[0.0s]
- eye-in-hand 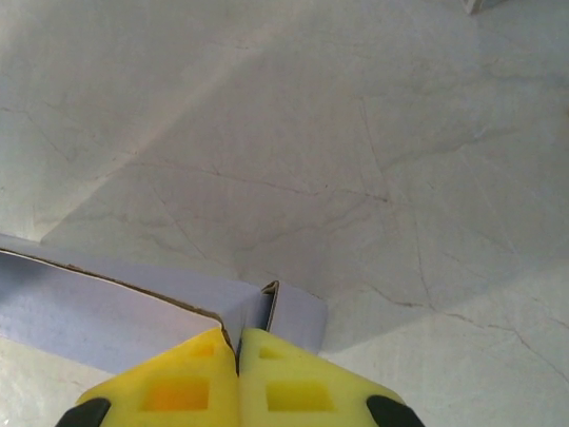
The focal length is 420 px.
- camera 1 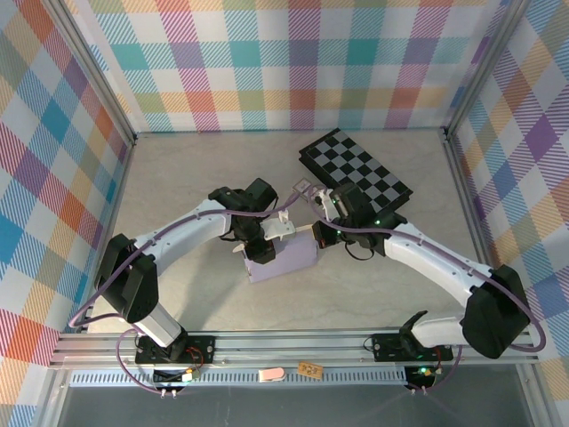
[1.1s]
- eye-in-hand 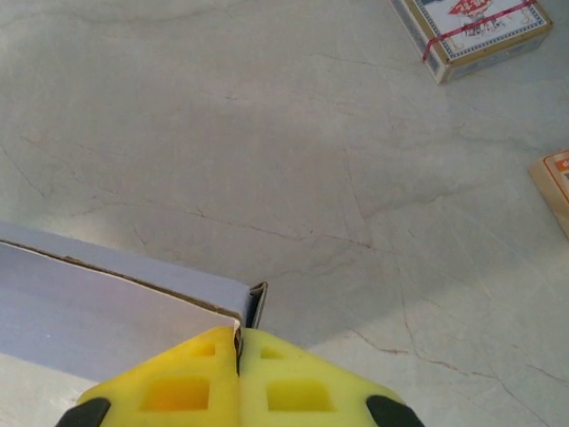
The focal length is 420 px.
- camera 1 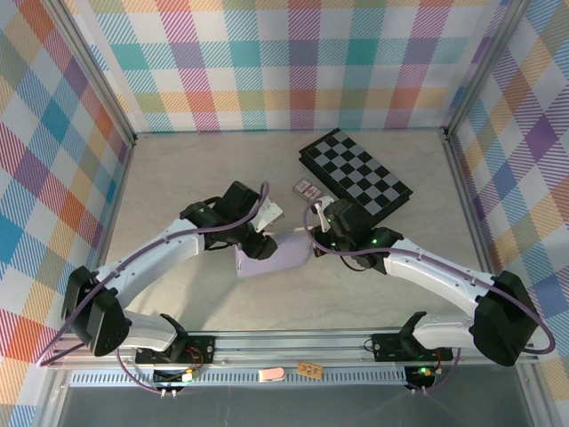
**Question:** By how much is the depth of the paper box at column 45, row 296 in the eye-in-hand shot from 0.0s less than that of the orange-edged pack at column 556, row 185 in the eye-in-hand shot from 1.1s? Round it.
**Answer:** 9 cm.

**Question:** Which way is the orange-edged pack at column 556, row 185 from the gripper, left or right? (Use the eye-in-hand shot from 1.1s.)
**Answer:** Right.

